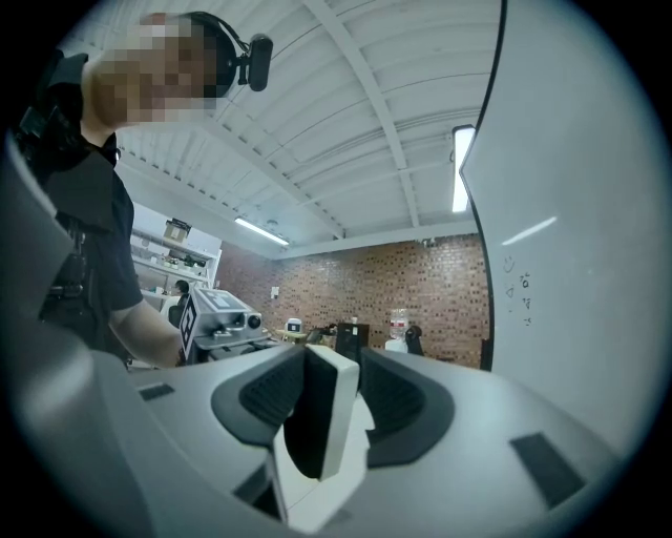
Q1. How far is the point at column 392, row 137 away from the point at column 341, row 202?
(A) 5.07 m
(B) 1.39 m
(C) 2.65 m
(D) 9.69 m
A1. (B) 1.39 m

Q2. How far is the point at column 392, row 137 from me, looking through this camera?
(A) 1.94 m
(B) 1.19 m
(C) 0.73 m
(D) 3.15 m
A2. (B) 1.19 m

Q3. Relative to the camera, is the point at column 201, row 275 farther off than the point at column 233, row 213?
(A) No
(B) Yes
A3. (A) No

